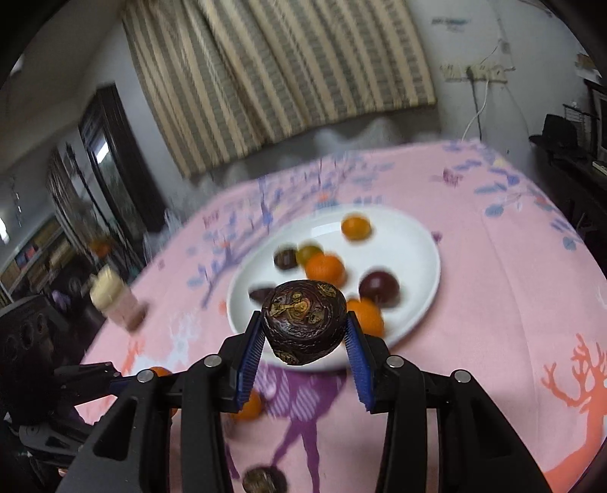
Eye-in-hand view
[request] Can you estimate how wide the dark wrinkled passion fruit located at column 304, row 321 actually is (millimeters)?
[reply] 41mm
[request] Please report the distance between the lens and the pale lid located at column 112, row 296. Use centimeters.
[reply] 32.3cm
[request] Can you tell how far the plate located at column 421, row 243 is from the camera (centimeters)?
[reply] 24.9cm
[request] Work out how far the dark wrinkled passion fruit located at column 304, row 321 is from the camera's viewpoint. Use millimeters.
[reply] 106mm
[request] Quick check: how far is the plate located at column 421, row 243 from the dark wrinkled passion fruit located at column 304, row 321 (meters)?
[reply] 0.203m
